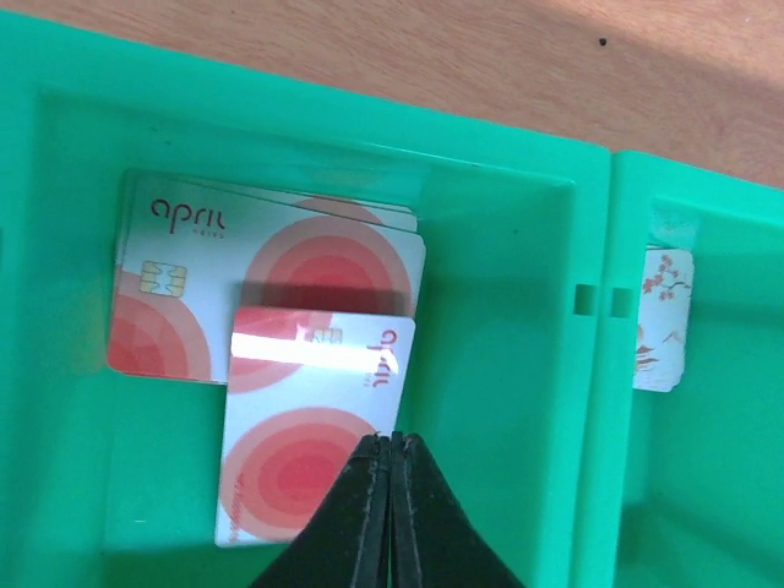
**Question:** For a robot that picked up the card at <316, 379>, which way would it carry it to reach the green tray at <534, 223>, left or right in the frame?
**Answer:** Right

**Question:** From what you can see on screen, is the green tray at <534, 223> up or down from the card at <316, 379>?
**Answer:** Up

